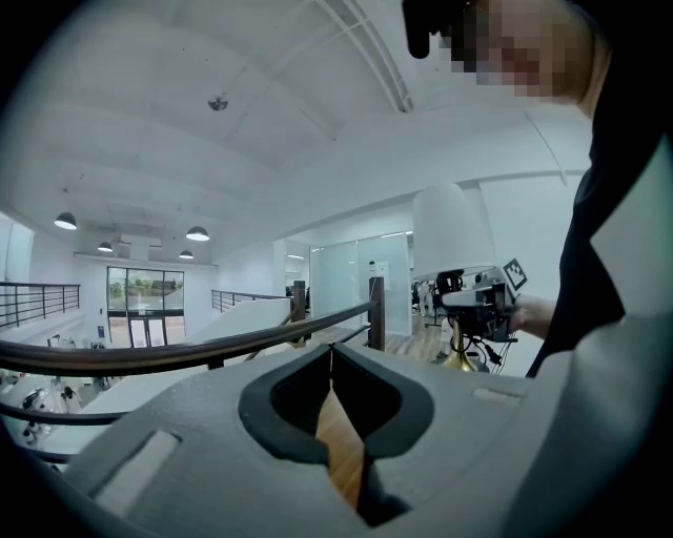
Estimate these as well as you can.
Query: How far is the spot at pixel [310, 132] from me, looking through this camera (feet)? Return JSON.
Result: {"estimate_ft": 7.1}
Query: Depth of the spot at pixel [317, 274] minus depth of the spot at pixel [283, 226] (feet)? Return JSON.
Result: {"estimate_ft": 7.1}
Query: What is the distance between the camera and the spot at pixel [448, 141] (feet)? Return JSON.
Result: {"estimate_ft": 4.5}
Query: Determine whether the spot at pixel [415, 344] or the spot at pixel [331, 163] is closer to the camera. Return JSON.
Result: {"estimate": "spot at pixel [331, 163]"}
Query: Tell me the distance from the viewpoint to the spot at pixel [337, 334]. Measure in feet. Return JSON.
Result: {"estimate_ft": 12.9}
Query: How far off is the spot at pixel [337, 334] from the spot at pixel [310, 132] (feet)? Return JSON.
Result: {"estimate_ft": 14.4}
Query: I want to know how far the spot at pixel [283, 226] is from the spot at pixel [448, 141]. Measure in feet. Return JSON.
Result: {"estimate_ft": 9.8}
